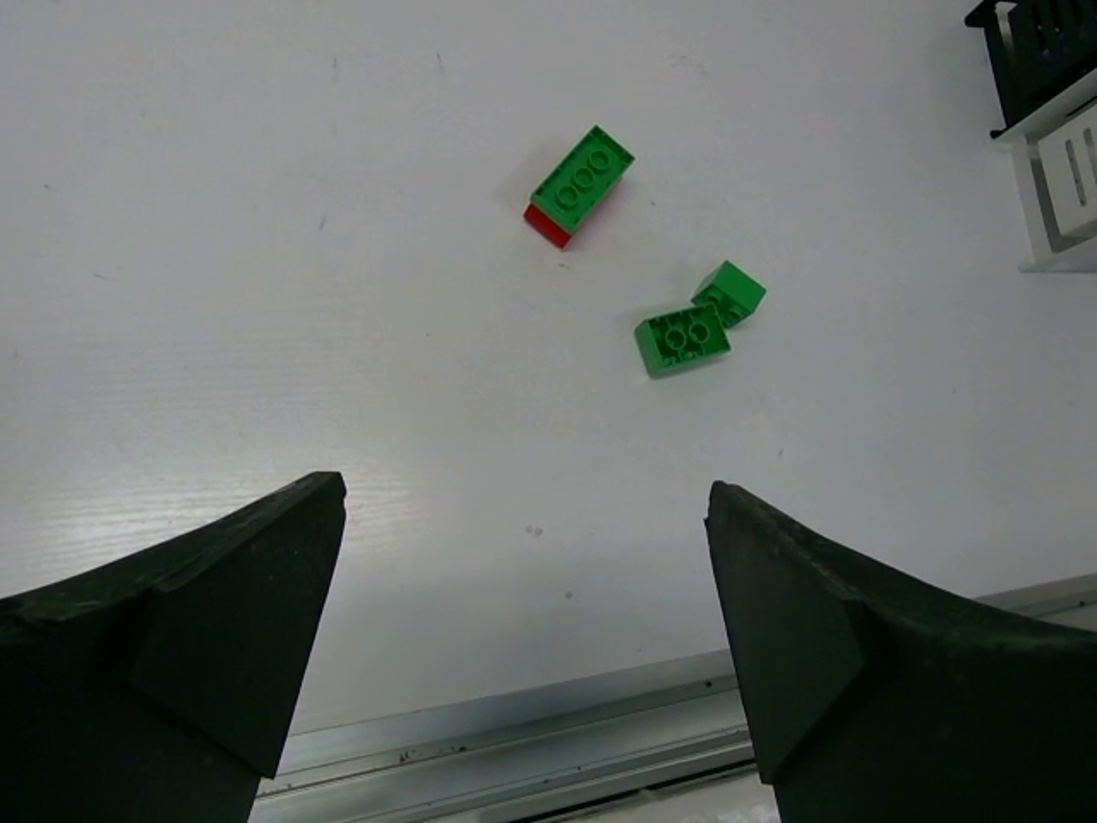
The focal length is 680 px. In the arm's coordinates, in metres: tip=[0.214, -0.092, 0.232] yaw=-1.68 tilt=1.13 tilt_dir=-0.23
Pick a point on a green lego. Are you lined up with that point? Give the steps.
Green lego: pixel (732, 292)
Where the gripper would land if it went straight down: (440, 540)
Error right in the image ≈ 0.162 m
Error up in the image ≈ 0.147 m
Image right, in the arm's axes = (cos(yaw), sin(yaw)) = (cos(-1.68), sin(-1.68)) = (-0.109, -0.994)
Image up, in the arm's axes = (-sin(yaw), cos(yaw)) = (0.994, -0.109)
Move = error right · image right + error up · image up = 0.162 · (-0.109, -0.994) + 0.147 · (0.994, -0.109) = (0.128, -0.177) m
Goal = tip + move = (0.214, -0.092) + (0.128, -0.177) = (0.342, -0.269) m
Length of the move = √(0.128² + (-0.177)²) = 0.218 m
Lined up (within 0.02 m)? 0.218 ≥ 0.02, so no
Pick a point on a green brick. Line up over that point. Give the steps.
Green brick: pixel (595, 163)
Where the gripper would land if it went straight down: (440, 540)
Error right in the image ≈ 0.078 m
Error up in the image ≈ 0.218 m
Image right, in the arm's axes = (cos(yaw), sin(yaw)) = (cos(-1.68), sin(-1.68)) = (-0.109, -0.994)
Image up, in the arm's axes = (-sin(yaw), cos(yaw)) = (0.994, -0.109)
Move = error right · image right + error up · image up = 0.078 · (-0.109, -0.994) + 0.218 · (0.994, -0.109) = (0.208, -0.101) m
Goal = tip + move = (0.214, -0.092) + (0.208, -0.101) = (0.422, -0.193) m
Length of the move = √(0.208² + (-0.101)²) = 0.231 m
Lined up to begin with (within 0.02 m)? 0.231 ≥ 0.02, so no
